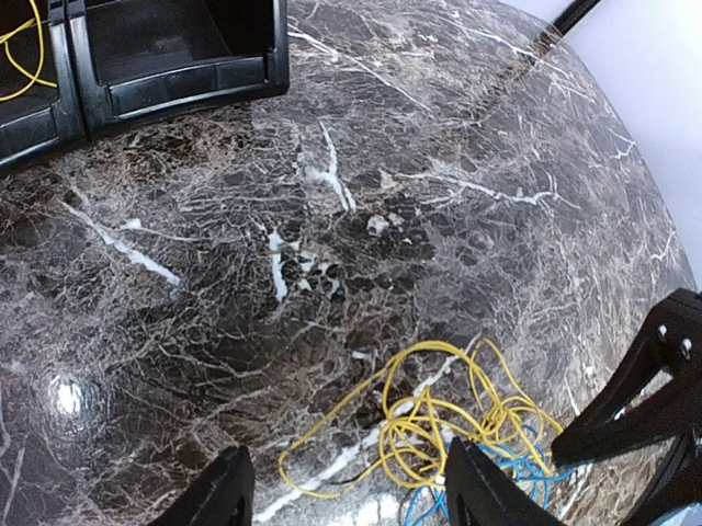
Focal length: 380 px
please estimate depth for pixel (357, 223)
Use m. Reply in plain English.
0.229m, roughly.
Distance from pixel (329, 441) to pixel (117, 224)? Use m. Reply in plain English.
Close to 0.160m.
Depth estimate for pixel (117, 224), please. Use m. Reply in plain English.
About 0.176m from the camera.
